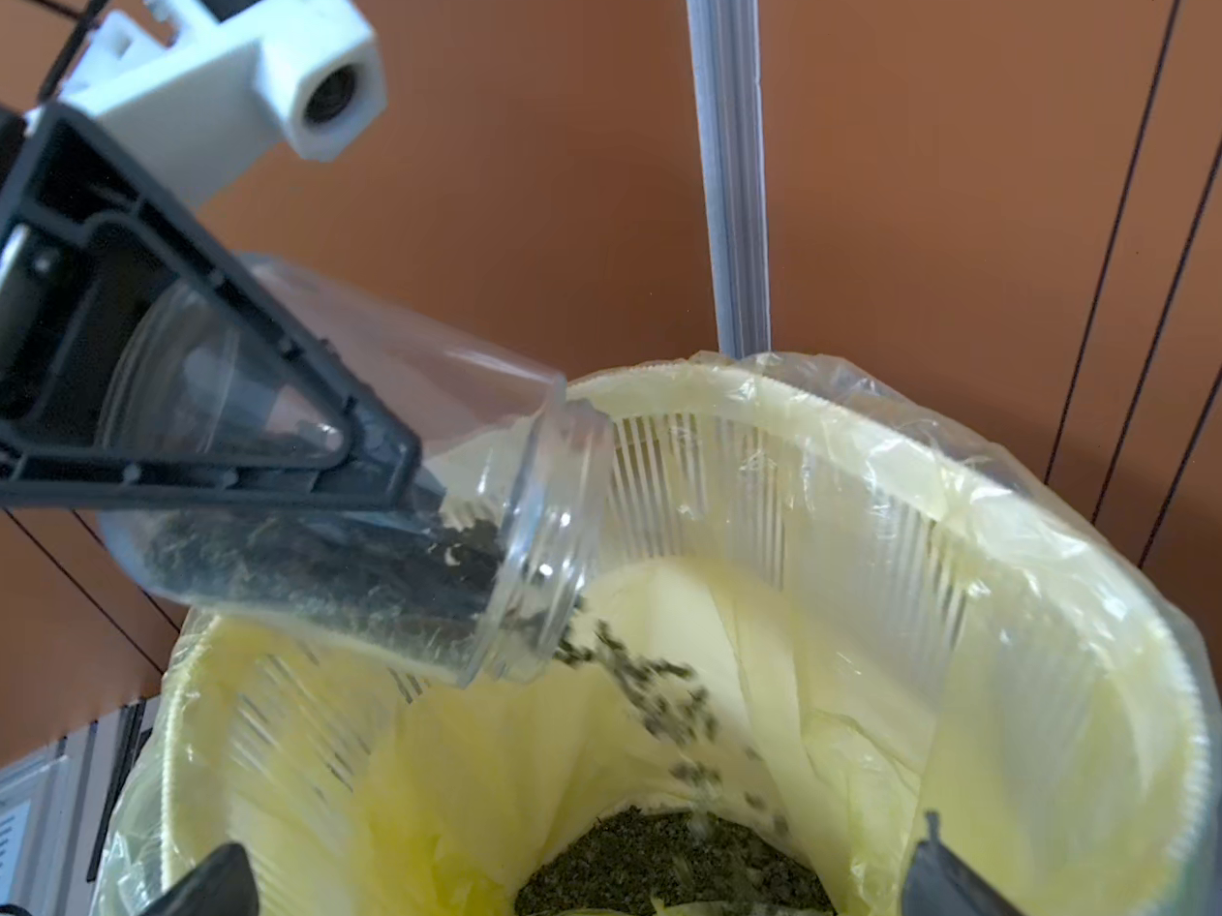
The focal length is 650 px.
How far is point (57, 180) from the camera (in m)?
0.11
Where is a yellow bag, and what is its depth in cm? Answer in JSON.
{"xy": [931, 651], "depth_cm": 23.2}
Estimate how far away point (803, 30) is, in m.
0.53
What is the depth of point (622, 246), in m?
0.65
